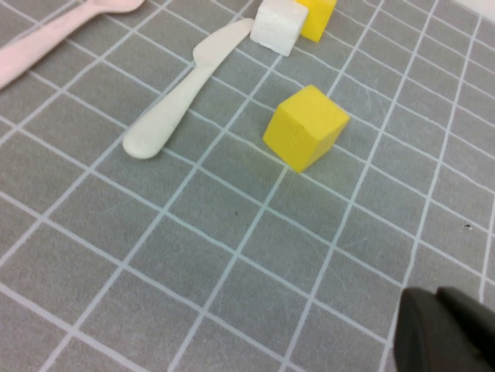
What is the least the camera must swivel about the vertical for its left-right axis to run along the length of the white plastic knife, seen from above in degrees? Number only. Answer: 67
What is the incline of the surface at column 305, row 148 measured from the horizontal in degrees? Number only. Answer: 89
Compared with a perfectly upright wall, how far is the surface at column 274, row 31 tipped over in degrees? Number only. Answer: 6
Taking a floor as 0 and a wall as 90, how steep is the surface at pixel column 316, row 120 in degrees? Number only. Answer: 2
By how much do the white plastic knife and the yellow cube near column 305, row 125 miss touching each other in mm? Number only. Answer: 51
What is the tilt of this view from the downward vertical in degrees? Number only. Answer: 38
